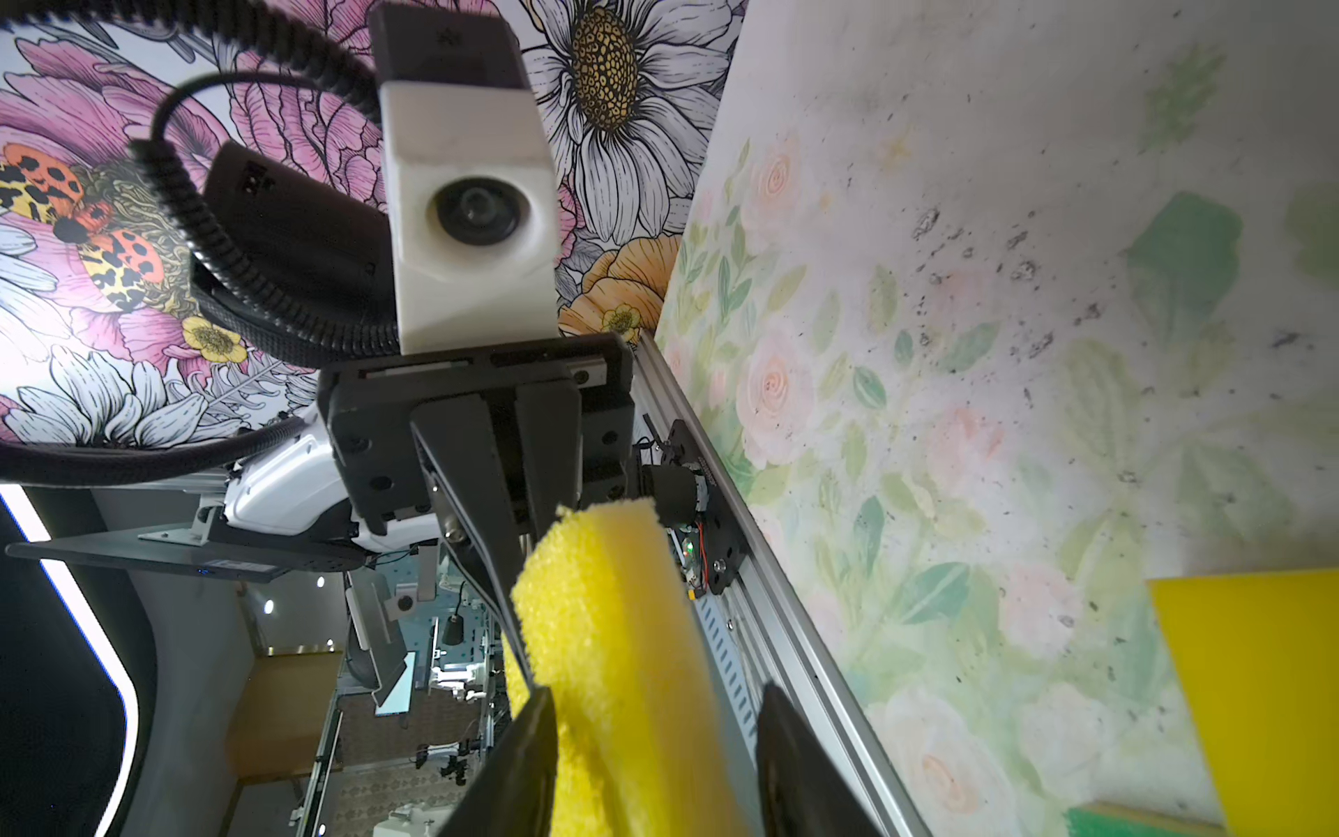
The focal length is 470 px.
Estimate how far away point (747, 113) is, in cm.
47.5
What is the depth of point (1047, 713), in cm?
20.6
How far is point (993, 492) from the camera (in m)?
0.232
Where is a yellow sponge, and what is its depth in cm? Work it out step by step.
Pixel: (602, 605)
Endpoints: (551, 689), (707, 663)
Apparent span = sqrt((707 - 551)^2 + (689 - 663)^2) = 158 px
Real span: about 2.8 cm
Depth = focal length * real span / apparent span = 470 * 2.8 / 158 = 8.3 cm
